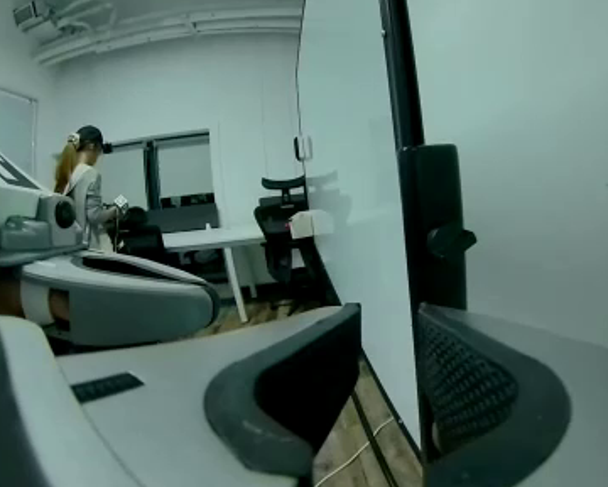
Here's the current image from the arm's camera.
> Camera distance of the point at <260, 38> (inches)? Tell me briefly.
The distance between the lens and the point at <260, 38> is 88.7 inches.
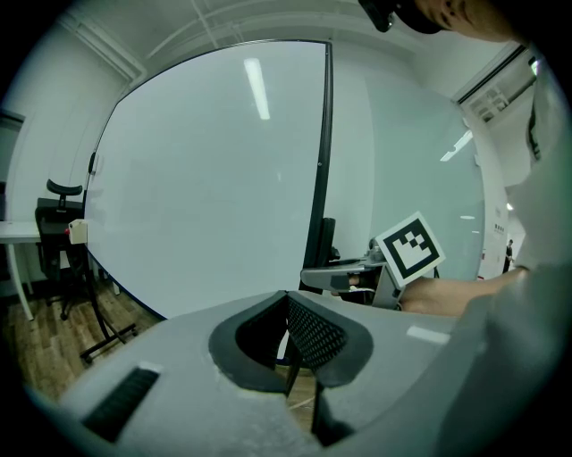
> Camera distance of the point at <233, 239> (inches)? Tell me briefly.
The distance between the lens and the point at <233, 239> is 9.0 inches.
